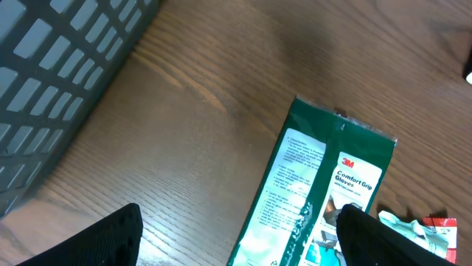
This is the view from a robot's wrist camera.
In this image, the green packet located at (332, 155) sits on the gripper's right.
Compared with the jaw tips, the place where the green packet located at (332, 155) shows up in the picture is higher.
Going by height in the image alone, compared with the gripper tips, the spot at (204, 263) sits lower.
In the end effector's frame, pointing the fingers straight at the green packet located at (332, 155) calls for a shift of 0.11 metres right and 0.08 metres down.
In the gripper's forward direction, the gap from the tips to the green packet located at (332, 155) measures 0.18 metres.
